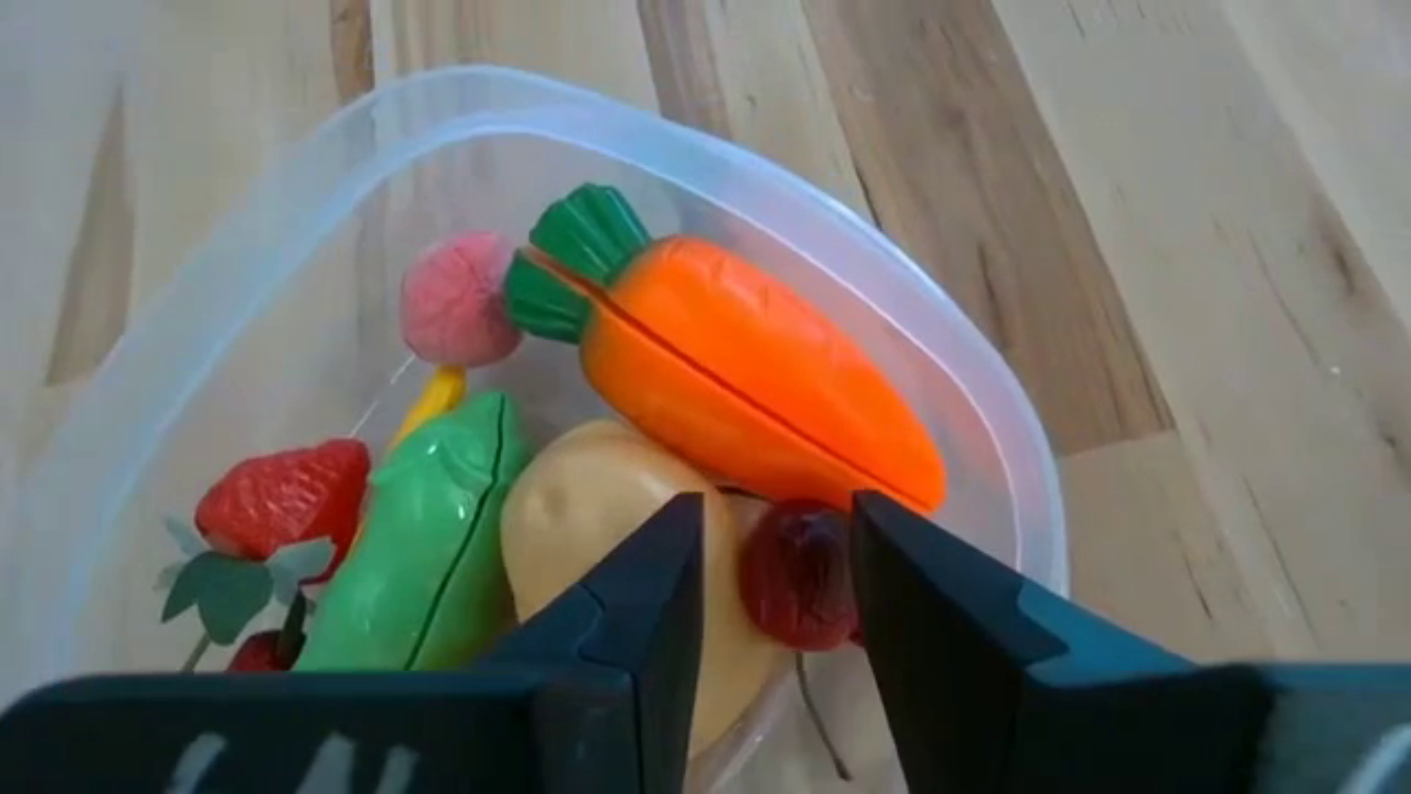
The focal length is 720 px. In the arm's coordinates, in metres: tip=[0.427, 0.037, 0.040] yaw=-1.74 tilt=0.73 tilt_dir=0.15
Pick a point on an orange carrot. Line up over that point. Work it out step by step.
Orange carrot: pixel (750, 373)
Spot straight below the gripper: (790, 525)
Error right in the picture ~ -0.004 m
Error up in the picture ~ 0.022 m
Picture right, in the arm's axes = (cos(yaw), sin(yaw)) = (cos(-1.74), sin(-1.74)) = (-0.168, -0.986)
Picture up, in the arm's axes = (-sin(yaw), cos(yaw)) = (0.986, -0.168)
Move = error right * picture right + error up * picture up = -0.004 * (-0.168, -0.986) + 0.022 * (0.986, -0.168) = (0.022, 0.000) m
Target = tip + move = (0.427, 0.037) + (0.022, 0.000) = (0.449, 0.037) m
Length of the move = sqrt(0.022**2 + 0.000**2) = 0.022 m
Lined up to begin with (within 0.02 m)? 0.022 >= 0.02, so no
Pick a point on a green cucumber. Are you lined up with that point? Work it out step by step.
Green cucumber: pixel (422, 559)
Spot straight below the gripper: (790, 525)
Error right in the picture ~ -0.060 m
Error up in the picture ~ -0.005 m
Picture right, in the arm's axes = (cos(yaw), sin(yaw)) = (cos(-1.74), sin(-1.74)) = (-0.168, -0.986)
Picture up, in the arm's axes = (-sin(yaw), cos(yaw)) = (0.986, -0.168)
Move = error right * picture right + error up * picture up = -0.060 * (-0.168, -0.986) + (-0.005) * (0.986, -0.168) = (0.005, 0.060) m
Target = tip + move = (0.427, 0.037) + (0.005, 0.060) = (0.432, 0.097) m
Length of the move = sqrt(0.005**2 + 0.060**2) = 0.060 m
Lined up (within 0.02 m)? 0.060 >= 0.02, so no
